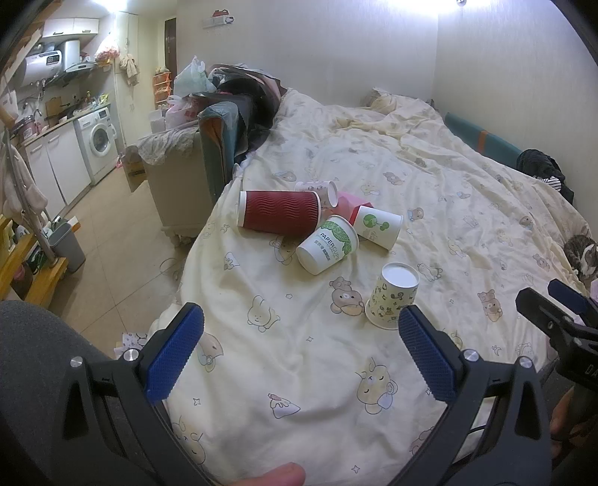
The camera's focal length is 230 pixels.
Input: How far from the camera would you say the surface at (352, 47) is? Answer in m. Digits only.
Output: 1.231
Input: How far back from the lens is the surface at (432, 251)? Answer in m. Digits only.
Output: 0.416
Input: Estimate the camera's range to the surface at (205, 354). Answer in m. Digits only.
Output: 0.209
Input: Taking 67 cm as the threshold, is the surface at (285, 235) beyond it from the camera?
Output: No.
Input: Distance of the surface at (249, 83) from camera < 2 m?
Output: Yes.
